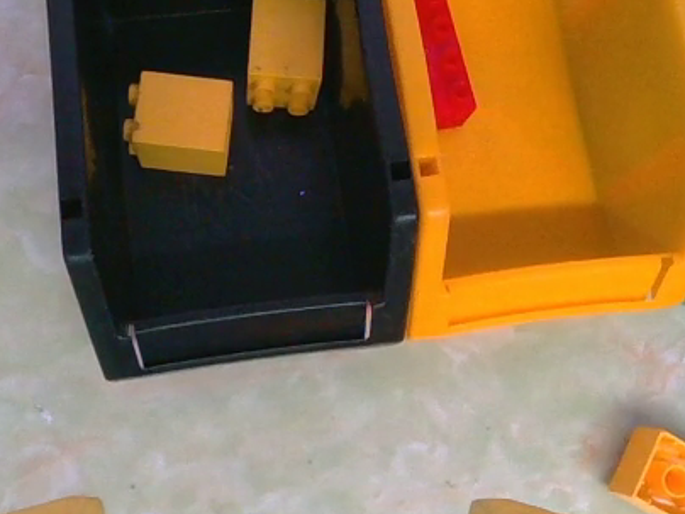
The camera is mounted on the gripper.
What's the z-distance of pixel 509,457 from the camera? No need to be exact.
12 inches.
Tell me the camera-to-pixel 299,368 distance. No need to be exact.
12 inches.
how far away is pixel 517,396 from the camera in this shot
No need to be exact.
12 inches.
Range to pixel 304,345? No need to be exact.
10 inches.
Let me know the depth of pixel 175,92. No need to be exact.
11 inches.
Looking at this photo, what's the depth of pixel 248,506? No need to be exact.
11 inches.
